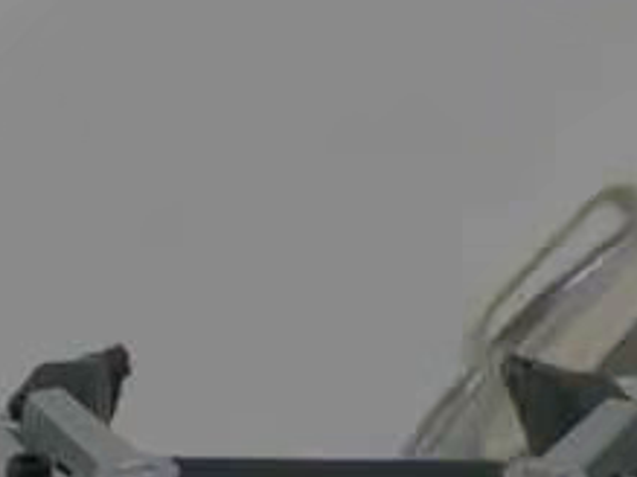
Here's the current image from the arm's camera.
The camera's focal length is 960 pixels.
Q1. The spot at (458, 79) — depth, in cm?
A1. 64.7cm

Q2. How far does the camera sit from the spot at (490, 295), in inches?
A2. 25.7in

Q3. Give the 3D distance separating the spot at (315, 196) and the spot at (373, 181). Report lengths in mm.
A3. 40mm

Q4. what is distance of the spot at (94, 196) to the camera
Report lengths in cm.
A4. 61.2cm

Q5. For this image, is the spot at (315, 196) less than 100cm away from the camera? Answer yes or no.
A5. yes

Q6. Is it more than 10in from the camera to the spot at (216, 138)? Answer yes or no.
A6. yes

